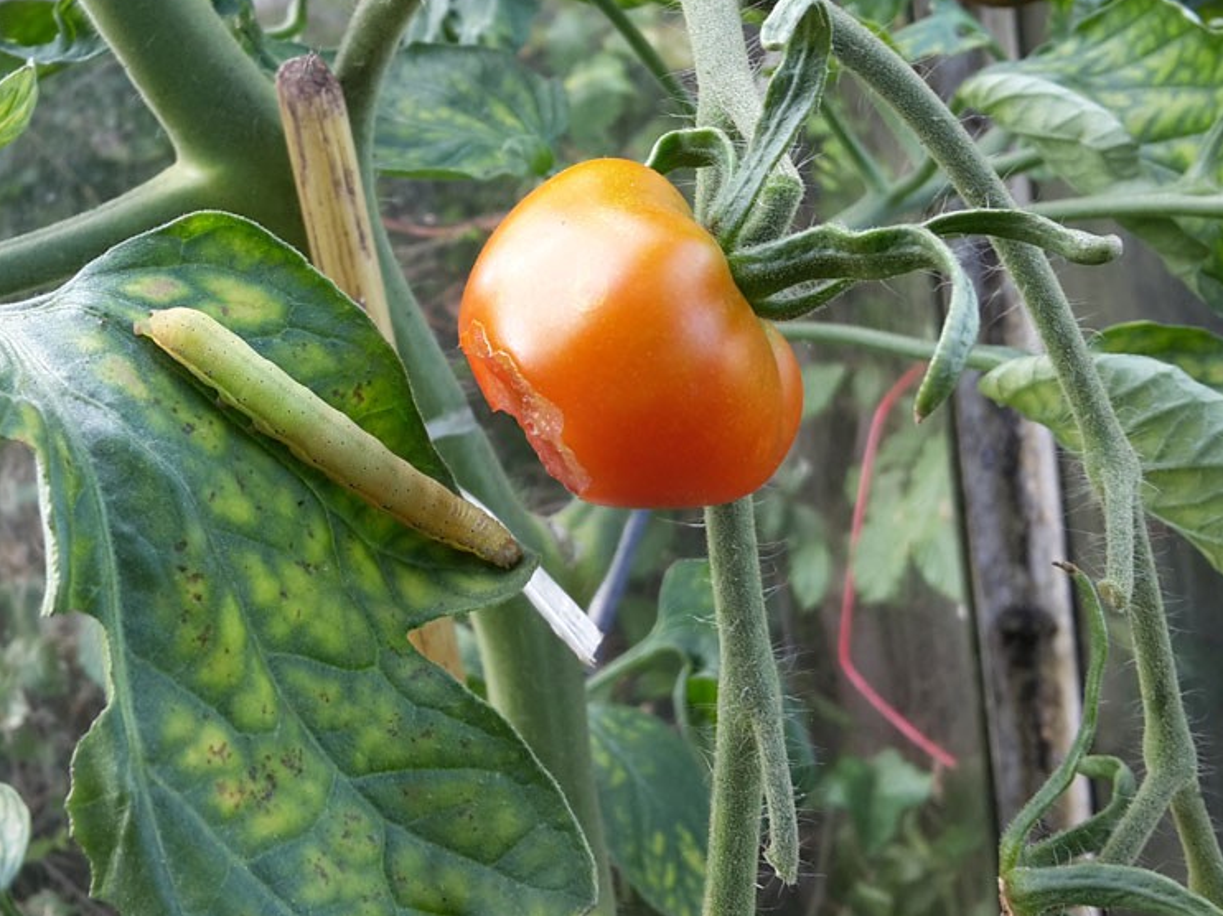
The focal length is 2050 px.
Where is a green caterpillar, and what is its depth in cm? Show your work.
Location: (323, 434)
Opposite edges: (149, 315), (518, 562)
Apparent span = √((518 − 149)² + (562 − 315)²) = 444 px
Real span ≈ 3.9 cm
Distance = focal length × real span ÷ apparent span = 2050 × 3.9 ÷ 444 = 18.0 cm
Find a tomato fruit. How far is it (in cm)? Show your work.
Location: (627, 345)
Opposite edges: (518, 206), (745, 493)
Apparent span = √((745 − 518)² + (493 − 206)²) = 366 px
Real span ≈ 3.1 cm
Distance = focal length × real span ÷ apparent span = 2050 × 3.1 ÷ 366 = 17.4 cm
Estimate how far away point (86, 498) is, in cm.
17.4
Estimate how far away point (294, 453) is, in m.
0.184
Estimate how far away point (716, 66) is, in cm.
17.7
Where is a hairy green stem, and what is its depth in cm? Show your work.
Location: (1024, 275)
Opposite edges: (836, 9), (1128, 597)
Apparent span = √((1128 − 836)² + (597 − 9)²) = 657 px
Real span ≈ 5.9 cm
Distance = focal length × real span ÷ apparent span = 2050 × 5.9 ÷ 657 = 18.4 cm
